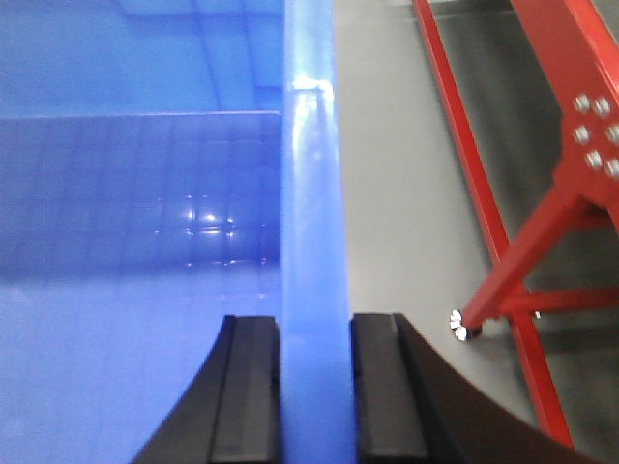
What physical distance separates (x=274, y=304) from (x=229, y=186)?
0.259 ft

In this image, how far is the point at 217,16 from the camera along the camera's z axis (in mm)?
255

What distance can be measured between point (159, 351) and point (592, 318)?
1078 millimetres

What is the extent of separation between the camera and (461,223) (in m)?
1.086

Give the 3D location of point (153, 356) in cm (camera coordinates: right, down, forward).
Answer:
(-8.5, 7.6, 26.1)

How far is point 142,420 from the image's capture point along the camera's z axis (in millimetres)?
245

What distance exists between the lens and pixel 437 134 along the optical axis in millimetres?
1085

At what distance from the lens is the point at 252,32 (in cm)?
26.0

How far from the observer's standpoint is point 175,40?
0.872 feet

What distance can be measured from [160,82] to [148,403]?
0.188 metres

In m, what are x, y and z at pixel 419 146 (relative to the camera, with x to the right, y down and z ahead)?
(0.249, -0.160, 1.086)

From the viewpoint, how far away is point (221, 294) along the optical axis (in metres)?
0.279

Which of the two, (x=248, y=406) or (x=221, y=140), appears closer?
(x=248, y=406)

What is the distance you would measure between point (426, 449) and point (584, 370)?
117.4 centimetres

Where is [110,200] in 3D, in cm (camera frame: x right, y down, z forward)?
(-12.4, -1.0, 30.0)

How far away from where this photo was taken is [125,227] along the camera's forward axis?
0.964ft

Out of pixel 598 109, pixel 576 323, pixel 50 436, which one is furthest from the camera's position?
pixel 576 323

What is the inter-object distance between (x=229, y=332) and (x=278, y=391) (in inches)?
0.68

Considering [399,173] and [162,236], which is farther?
[399,173]

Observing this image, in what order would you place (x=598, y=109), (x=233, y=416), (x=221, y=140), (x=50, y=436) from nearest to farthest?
1. (x=233, y=416)
2. (x=50, y=436)
3. (x=221, y=140)
4. (x=598, y=109)

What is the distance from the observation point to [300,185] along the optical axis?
0.383ft

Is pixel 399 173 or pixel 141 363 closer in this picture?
pixel 141 363

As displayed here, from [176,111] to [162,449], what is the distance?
275mm
